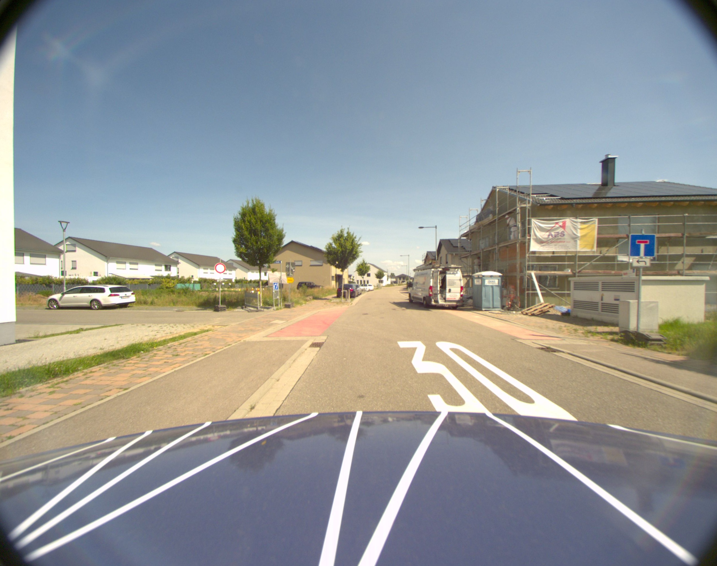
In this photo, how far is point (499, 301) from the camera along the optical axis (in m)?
14.0

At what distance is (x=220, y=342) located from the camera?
734cm

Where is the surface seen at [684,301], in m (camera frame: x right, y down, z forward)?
(10.62, 0.53, 8.24)

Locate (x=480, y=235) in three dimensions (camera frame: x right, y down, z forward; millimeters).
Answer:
(10841, -4511, 22555)

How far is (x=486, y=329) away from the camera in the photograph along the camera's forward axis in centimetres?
946

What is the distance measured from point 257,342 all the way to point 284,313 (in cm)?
631

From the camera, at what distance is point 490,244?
2045 centimetres

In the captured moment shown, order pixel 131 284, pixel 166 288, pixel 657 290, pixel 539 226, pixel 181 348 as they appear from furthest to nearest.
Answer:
1. pixel 166 288
2. pixel 131 284
3. pixel 539 226
4. pixel 657 290
5. pixel 181 348

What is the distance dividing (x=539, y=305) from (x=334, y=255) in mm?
14877

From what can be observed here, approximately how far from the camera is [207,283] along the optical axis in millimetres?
46297

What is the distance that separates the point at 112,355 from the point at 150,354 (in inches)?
33.5

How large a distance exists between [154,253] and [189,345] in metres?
60.6

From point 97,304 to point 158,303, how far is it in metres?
2.83

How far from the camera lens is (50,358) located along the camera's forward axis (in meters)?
5.61

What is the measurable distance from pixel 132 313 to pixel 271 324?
33.7 ft

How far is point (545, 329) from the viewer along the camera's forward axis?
9630 mm

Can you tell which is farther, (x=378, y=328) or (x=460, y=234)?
(x=460, y=234)

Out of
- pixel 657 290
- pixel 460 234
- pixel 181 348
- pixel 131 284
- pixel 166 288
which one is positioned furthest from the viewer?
pixel 166 288

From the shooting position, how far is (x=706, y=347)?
581cm

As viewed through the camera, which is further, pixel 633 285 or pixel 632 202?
pixel 632 202

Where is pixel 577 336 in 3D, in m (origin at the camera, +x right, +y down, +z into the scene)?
(7.05, 1.64, 8.16)

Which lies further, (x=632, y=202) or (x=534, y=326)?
(x=632, y=202)

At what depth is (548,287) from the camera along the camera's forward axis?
47.7ft
